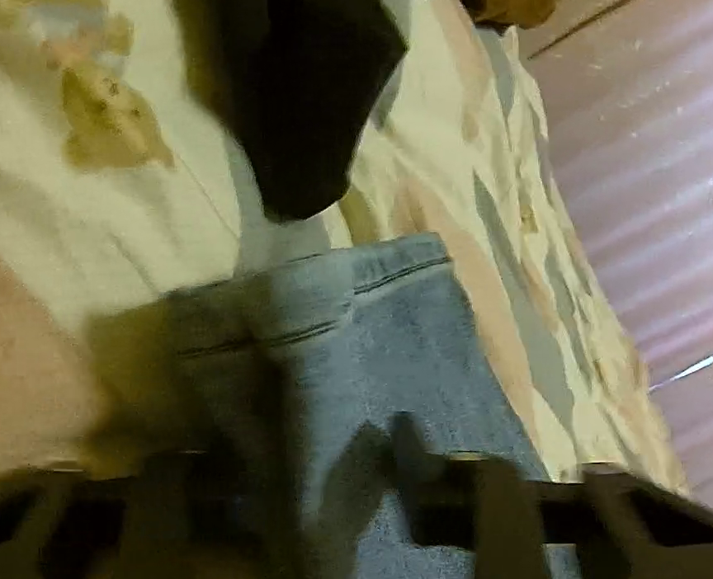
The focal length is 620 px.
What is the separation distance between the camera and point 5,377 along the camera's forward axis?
0.090m

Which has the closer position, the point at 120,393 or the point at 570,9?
the point at 120,393

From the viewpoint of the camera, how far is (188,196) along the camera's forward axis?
5.55 inches

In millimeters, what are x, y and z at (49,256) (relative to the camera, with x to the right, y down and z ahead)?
(-55, -6, 102)

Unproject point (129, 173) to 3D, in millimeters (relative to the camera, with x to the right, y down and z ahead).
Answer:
(-49, -25, 125)

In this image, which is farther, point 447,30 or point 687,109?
point 687,109

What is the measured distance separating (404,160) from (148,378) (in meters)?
0.189

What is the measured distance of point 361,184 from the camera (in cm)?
23.2

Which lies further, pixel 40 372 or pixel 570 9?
pixel 570 9

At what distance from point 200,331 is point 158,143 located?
0.048 metres

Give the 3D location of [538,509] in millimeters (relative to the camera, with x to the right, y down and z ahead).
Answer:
(28, 34, 88)

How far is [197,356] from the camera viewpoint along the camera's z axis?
0.386 ft

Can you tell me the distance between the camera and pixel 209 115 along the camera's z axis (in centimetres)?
15.7

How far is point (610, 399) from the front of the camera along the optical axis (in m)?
0.759

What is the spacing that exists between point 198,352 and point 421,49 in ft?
0.844

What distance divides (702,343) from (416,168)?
75.84 inches

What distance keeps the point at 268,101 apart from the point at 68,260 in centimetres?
8.5

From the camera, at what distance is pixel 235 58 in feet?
0.545

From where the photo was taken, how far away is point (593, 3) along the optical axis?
181.8 centimetres

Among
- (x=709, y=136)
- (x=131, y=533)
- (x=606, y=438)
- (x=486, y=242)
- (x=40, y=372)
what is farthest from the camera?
(x=709, y=136)

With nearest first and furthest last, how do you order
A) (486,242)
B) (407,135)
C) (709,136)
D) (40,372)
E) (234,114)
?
(40,372)
(234,114)
(407,135)
(486,242)
(709,136)

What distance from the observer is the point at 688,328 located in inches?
72.51

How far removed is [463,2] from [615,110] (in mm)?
1658
